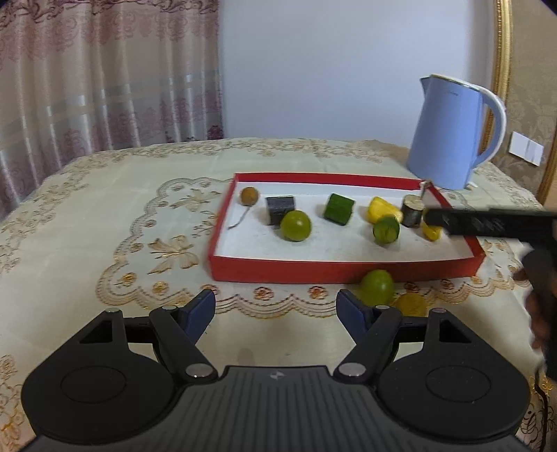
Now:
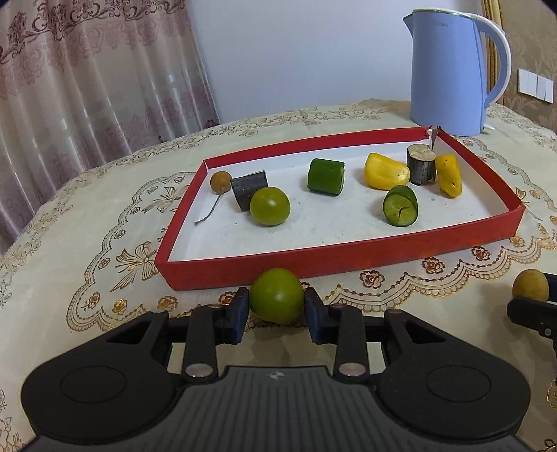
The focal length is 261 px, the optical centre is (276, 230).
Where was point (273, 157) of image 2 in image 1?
[294, 183]
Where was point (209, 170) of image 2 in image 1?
[239, 183]
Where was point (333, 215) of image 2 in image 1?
[341, 240]
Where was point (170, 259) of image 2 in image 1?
[215, 254]
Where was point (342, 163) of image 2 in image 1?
[353, 201]
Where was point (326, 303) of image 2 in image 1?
[336, 302]
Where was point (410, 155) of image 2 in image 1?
[404, 203]
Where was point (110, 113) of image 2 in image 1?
[127, 99]
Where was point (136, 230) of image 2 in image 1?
[168, 223]
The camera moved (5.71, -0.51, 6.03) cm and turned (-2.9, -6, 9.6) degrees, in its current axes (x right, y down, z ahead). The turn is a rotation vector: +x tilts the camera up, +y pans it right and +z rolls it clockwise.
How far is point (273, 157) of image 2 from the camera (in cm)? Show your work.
Same point in image 1: (294, 183)
Lens distortion: small
With the camera's turn undone = (294, 183) rotated by (2.9, 6, -9.6) degrees = (313, 164)
Shift in x = 313 - 273 = 40 px
Pixels from centre = 313 - 276 = 37 px
Depth = (focal length * move right - pixels from centre * move ahead) / shift = (261 * 5.71 - 37 * 6.03) / 40 = (1490.31 - 223.11) / 40 = 1267.2 / 40 = 31.7 cm
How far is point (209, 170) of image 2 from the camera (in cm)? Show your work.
Same point in image 1: (239, 183)
Lens distortion: small
With the camera's turn undone = (239, 183) rotated by (2.9, 6, -9.6) degrees = (258, 174)
Shift in x = 258 - 209 = 49 px
Pixels from centre = 258 - 276 = -18 px
Depth = (focal length * move right - pixels from centre * move ahead) / shift = (261 * 5.71 - (-18) * 6.03) / 49 = (1490.31 - (-108.54)) / 49 = 1598.85 / 49 = 32.6 cm
